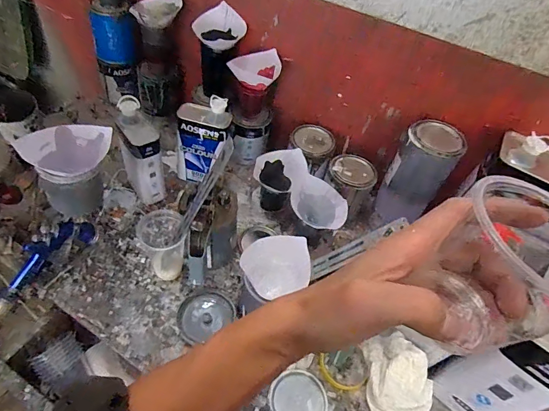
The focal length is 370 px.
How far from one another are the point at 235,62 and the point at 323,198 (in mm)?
348

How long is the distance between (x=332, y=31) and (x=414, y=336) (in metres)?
0.594

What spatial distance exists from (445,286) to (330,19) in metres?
0.645

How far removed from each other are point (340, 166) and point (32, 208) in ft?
2.173

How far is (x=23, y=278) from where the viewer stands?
0.643m

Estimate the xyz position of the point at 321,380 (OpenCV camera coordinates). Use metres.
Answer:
(0.079, 0.300, 0.646)

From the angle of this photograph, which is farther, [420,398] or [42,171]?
[420,398]

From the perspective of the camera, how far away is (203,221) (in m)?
0.612

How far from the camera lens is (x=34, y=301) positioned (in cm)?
66.0

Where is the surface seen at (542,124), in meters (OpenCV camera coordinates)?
(0.472, -0.144, 0.694)

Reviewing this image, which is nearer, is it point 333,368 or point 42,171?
point 42,171

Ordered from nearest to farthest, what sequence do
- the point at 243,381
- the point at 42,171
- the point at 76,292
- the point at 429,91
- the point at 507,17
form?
the point at 243,381
the point at 42,171
the point at 507,17
the point at 76,292
the point at 429,91

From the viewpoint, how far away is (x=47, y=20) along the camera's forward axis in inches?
43.27

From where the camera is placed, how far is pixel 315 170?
34.41 inches

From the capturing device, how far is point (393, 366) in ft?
2.101

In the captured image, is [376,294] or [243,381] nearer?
[376,294]

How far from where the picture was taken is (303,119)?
910mm

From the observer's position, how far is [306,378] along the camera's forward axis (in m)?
0.638

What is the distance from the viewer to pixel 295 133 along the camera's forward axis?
86.4 centimetres

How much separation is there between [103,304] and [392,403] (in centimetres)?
53.3

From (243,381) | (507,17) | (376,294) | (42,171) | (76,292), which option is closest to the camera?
(376,294)

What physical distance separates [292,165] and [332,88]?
19.2 centimetres

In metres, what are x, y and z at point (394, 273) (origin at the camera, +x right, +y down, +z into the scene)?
(0.067, 0.039, 0.216)
